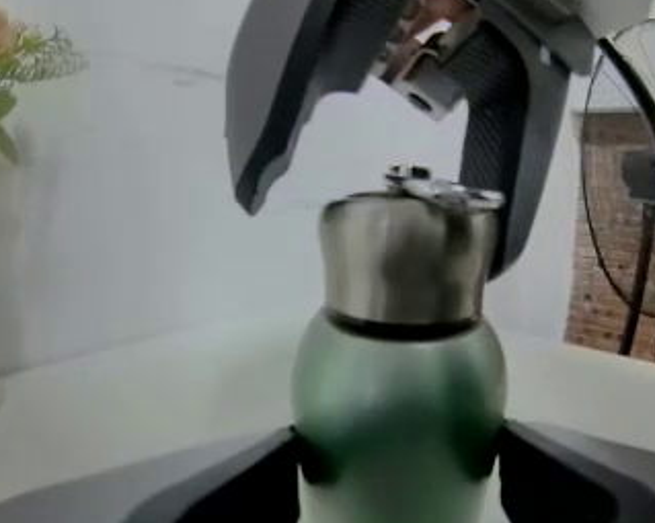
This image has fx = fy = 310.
[INFO] the green travel cup at (401, 448) to the steel lid at (407, 259) straight line (metres): 0.06
[INFO] spatial distance the spot at pixel (175, 316) to the spot at pixel (259, 323) (metres): 0.10
[INFO] the steel lid at (407, 259) vs the spot at pixel (116, 161) nearer: steel lid at (407, 259)
[INFO] the spot at pixel (175, 316) z-depth (metres): 0.35
